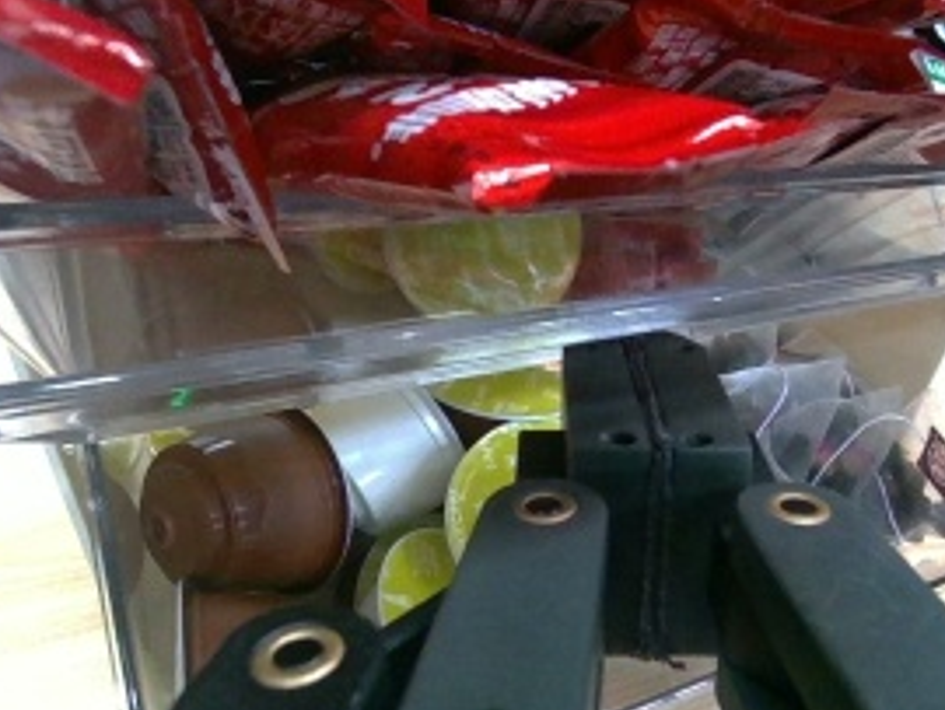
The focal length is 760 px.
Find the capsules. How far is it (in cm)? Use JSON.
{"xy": [253, 498], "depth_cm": 17.6}
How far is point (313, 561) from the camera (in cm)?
18.6
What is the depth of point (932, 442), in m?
0.257
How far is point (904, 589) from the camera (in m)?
0.063
